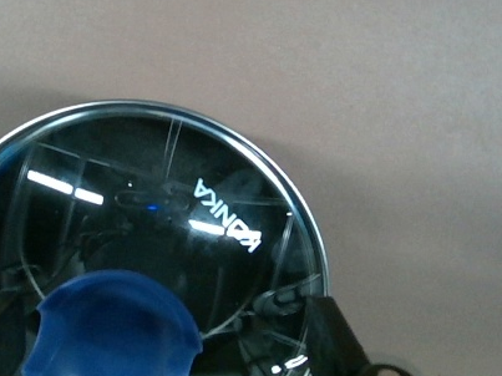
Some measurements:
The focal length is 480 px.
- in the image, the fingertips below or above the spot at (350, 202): below
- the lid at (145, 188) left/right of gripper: left
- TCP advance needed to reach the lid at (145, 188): 0.061 metres
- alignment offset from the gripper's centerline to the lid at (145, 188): left by 0.014 metres, up by 0.035 metres
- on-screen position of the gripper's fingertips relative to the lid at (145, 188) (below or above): below
